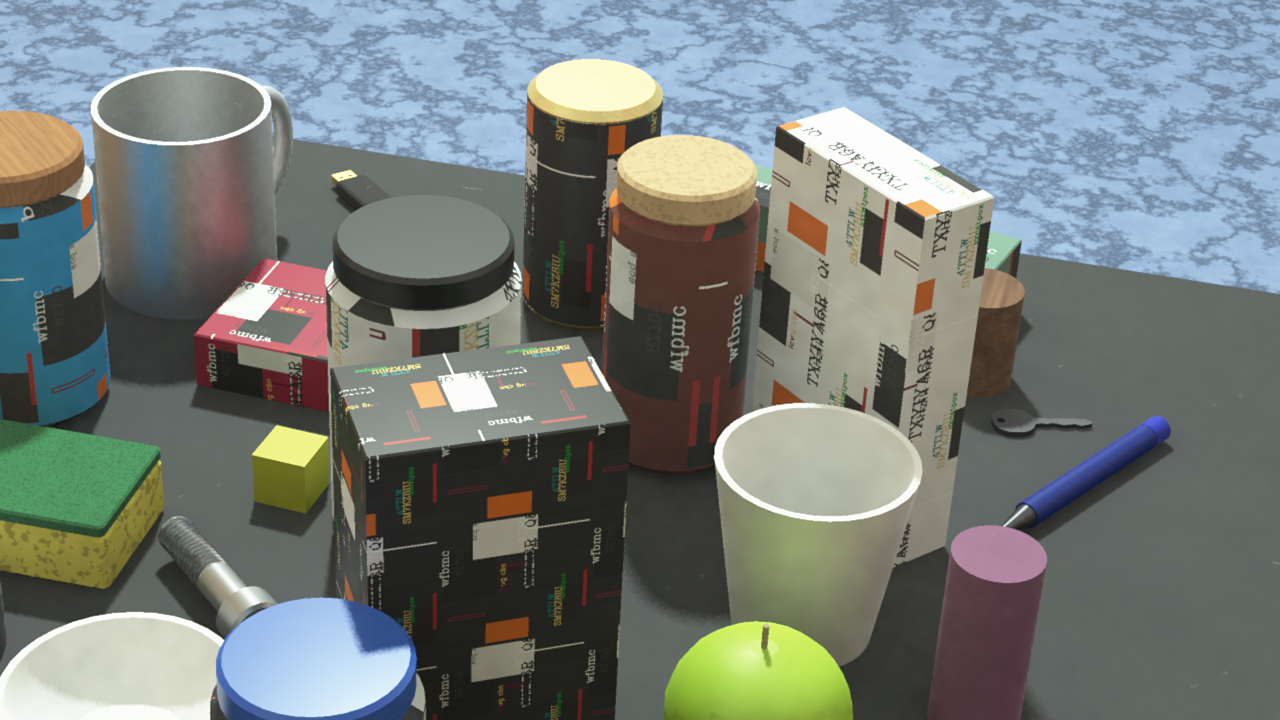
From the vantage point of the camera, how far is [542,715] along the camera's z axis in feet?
2.911

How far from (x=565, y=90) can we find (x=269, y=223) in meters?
0.169

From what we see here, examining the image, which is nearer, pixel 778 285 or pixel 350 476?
pixel 350 476

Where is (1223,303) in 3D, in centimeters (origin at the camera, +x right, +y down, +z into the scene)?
(30.6, -3.0, 123.5)

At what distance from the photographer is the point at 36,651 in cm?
90.6

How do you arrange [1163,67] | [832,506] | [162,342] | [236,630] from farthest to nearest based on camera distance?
[1163,67]
[162,342]
[832,506]
[236,630]

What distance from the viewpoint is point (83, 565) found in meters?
0.981

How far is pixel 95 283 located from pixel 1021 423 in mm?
437

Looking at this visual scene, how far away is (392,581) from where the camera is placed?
0.832m

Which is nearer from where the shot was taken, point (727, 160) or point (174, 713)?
point (174, 713)

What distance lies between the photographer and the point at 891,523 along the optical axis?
3.030 ft

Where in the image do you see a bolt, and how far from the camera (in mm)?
(212, 575), 968 mm

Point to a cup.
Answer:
(809, 553)

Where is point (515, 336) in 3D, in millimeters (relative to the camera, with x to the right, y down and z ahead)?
(-51, -10, 966)

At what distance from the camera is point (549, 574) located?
85.3 cm

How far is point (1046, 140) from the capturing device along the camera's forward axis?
3.495 meters

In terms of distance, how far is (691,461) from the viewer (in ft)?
3.506

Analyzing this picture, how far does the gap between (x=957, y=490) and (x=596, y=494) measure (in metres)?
0.287

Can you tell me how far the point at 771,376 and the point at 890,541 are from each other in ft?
0.454
